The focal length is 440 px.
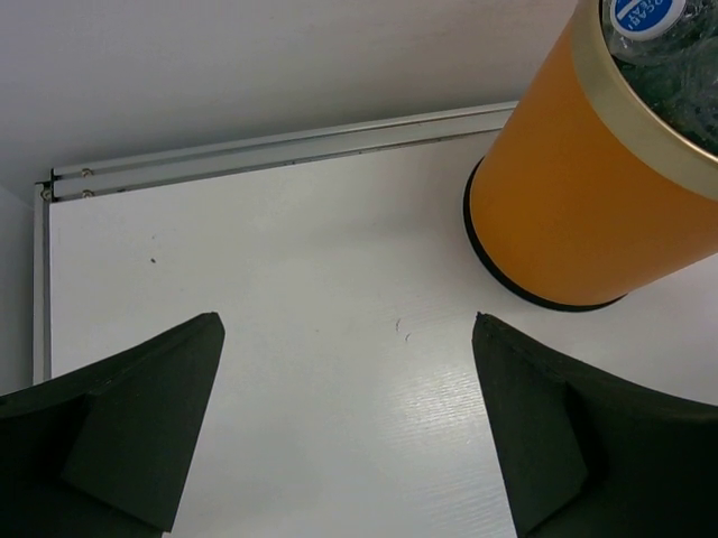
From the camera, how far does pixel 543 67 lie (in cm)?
34.9

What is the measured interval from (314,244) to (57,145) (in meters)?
0.33

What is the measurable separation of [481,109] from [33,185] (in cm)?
59.9

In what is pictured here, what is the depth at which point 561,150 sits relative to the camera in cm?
33.9

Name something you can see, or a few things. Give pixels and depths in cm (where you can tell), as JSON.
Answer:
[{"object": "blue-capped bottle", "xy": [645, 15]}, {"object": "aluminium rail", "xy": [282, 147], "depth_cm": 54.9}, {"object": "bin", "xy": [561, 214], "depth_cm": 37.7}]

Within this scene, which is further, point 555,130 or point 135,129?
point 135,129

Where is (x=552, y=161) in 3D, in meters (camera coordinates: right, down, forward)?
(0.153, -0.087, 0.354)

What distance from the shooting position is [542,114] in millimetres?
350

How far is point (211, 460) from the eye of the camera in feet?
1.36

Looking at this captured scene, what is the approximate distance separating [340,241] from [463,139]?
0.708 ft

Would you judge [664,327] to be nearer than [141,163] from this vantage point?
Yes

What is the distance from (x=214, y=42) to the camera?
0.44m

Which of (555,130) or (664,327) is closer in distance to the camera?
(555,130)

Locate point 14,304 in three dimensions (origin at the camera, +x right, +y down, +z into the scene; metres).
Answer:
(-0.398, 0.040, 0.496)

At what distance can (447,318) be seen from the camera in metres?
0.48

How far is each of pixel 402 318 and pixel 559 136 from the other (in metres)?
0.24

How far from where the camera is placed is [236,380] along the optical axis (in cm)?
44.0

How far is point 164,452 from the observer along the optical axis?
10.8 centimetres
